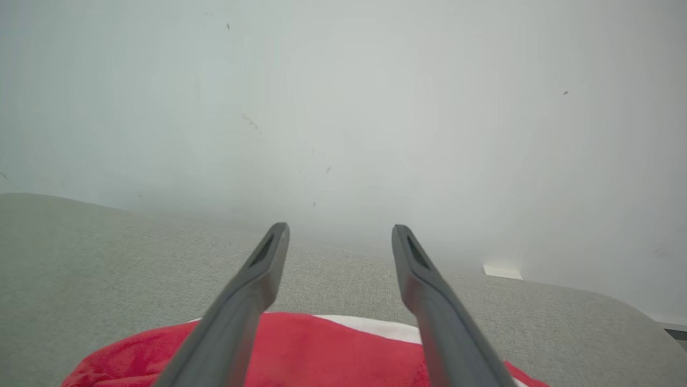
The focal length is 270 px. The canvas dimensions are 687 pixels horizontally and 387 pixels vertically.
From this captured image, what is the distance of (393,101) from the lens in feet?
1.416

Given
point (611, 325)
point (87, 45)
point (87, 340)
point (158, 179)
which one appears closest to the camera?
point (87, 340)

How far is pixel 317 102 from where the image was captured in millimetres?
456

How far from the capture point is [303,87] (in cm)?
44.6

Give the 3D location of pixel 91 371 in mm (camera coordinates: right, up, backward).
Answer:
(-172, -123, -171)

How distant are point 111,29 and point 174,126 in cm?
19.0

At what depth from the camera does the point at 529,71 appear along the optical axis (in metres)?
0.373

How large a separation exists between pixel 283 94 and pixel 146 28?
0.853 feet

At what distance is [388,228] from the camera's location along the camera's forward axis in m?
0.579

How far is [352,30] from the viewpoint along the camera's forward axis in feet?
1.275

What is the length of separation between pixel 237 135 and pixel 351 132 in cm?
22.6

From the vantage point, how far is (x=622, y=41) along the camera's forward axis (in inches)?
12.95

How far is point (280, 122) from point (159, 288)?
325 millimetres

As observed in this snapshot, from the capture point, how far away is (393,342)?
213 mm

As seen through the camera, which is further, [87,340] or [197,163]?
[197,163]

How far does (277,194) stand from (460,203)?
0.381 m

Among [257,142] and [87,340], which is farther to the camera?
[257,142]

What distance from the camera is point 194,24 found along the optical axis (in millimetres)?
422

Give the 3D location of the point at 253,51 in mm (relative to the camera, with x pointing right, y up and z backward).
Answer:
(-145, 231, -429)

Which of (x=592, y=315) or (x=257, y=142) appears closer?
(x=592, y=315)

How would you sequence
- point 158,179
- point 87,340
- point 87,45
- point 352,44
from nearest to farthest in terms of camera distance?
point 87,340, point 352,44, point 87,45, point 158,179

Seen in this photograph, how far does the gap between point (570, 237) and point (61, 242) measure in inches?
33.02

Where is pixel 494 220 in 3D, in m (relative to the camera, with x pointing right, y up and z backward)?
(0.303, -0.055, -0.519)
